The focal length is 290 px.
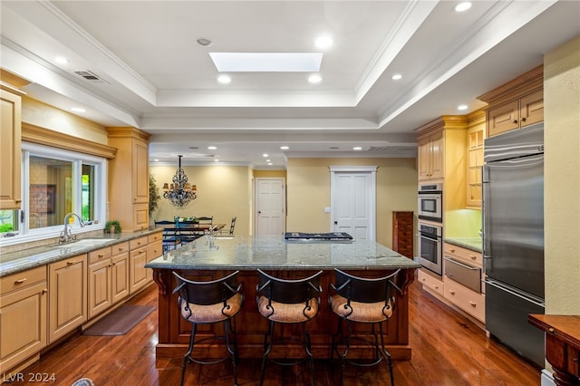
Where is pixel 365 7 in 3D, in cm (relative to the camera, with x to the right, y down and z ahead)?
(56, -136, 210)

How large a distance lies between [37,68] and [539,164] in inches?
168

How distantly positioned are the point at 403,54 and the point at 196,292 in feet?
8.32

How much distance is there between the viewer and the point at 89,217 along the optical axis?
409 centimetres

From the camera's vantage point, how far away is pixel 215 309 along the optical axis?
85.6 inches

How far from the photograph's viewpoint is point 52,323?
254 centimetres

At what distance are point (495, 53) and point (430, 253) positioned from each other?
273cm

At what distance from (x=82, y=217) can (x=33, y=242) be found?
36.7 inches

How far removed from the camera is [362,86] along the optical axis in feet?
11.1

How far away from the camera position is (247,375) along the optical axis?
2311 mm

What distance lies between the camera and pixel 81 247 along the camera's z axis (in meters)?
3.03

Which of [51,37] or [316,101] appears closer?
[51,37]

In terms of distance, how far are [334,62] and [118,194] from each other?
3.60 metres

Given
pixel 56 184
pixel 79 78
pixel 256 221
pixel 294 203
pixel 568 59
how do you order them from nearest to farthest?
pixel 568 59 → pixel 79 78 → pixel 56 184 → pixel 294 203 → pixel 256 221

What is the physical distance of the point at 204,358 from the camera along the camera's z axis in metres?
2.52

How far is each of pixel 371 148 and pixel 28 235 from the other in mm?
5277

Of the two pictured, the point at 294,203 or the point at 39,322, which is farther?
the point at 294,203

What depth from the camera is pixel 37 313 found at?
2.38m

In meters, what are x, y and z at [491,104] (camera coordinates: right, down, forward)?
(2.04, -0.90, 2.90)

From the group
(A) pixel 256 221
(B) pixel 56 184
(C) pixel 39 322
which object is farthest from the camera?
(A) pixel 256 221

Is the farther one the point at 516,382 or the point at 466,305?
the point at 466,305

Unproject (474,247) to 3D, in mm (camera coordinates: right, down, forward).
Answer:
(2017, 600, 3129)

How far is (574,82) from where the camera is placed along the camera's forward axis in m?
1.88
